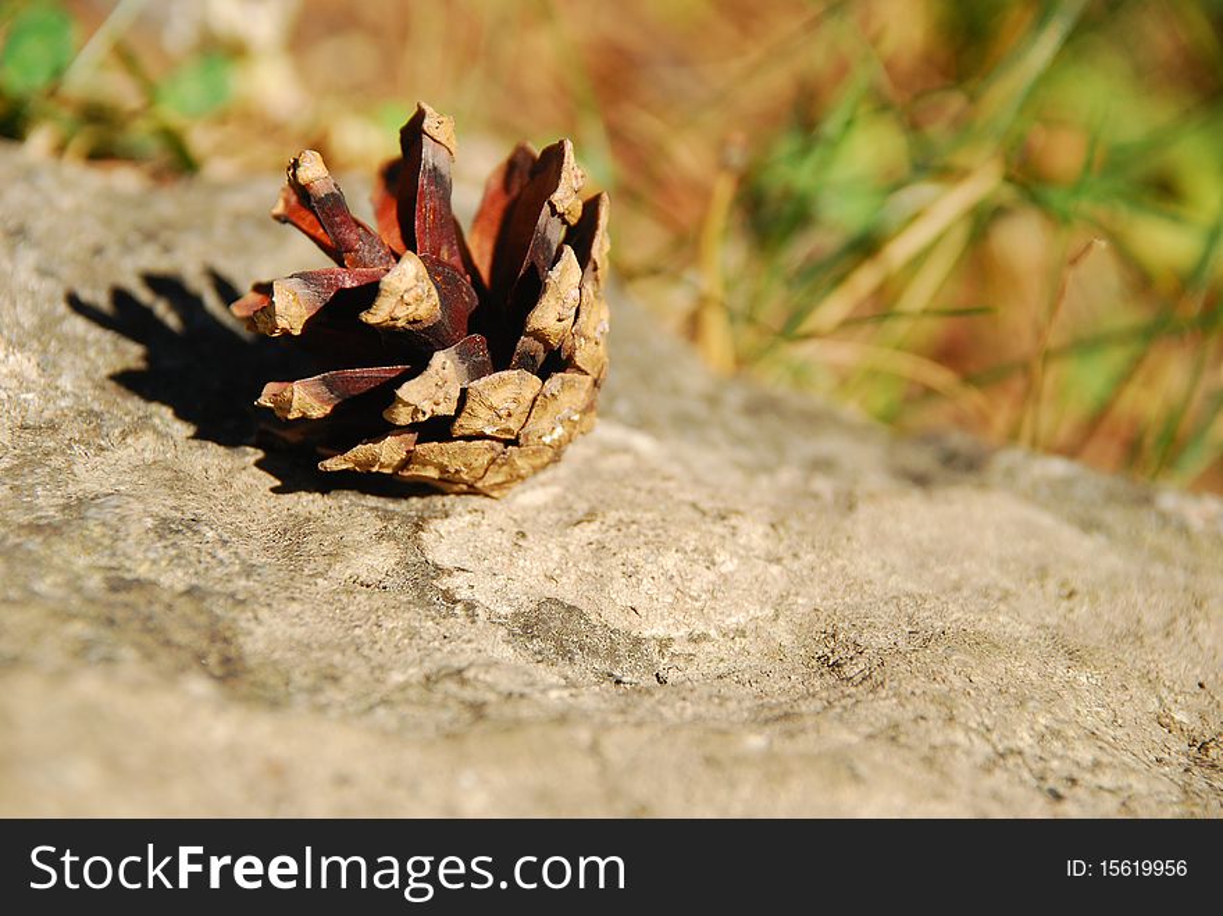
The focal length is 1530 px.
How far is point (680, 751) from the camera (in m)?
0.150
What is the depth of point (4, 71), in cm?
21.7
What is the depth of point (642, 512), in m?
0.180
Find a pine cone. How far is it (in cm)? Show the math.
Position in the image: (442, 316)
Opposite edges: (314, 446), (581, 171)
Size in the image = √((581 - 314)² + (446 - 171)²) = 383 px
Real size ≈ 4.2 cm
Depth = focal length · real size / size in the image = 1530 · 4.2 / 383 = 16.8 cm
